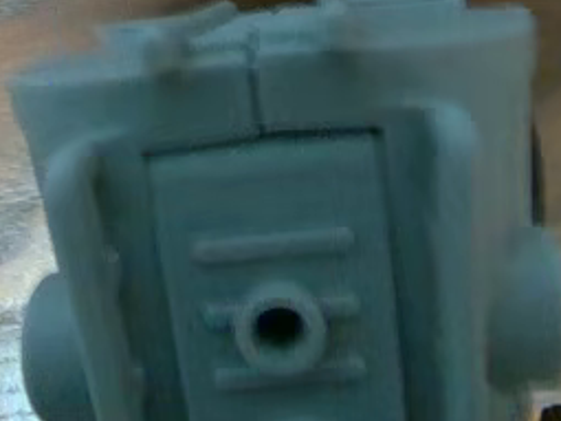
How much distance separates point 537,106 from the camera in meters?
0.118

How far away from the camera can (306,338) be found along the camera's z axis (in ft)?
0.218

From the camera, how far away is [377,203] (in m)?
0.065

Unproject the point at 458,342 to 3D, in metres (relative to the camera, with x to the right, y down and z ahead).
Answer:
(0.017, 0.012, 0.066)

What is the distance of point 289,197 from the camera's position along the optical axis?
6.5cm

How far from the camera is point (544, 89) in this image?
0.117 metres

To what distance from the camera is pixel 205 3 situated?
0.116 metres

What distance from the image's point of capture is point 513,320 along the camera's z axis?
2.76 inches

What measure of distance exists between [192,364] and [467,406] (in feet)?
0.087

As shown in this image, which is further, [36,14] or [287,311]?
[36,14]

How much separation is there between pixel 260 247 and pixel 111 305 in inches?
0.59

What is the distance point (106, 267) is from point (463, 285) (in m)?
0.033

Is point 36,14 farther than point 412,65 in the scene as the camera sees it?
Yes

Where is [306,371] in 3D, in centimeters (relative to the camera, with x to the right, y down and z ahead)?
(0.3, 1.5, 6.7)

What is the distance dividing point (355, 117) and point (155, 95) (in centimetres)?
1.8

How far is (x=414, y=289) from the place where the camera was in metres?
0.067

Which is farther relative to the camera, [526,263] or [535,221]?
[535,221]

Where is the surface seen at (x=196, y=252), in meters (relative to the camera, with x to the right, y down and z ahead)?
(-0.008, 0.004, 0.067)

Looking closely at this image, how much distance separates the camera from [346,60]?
0.206ft

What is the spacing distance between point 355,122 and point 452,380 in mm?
26
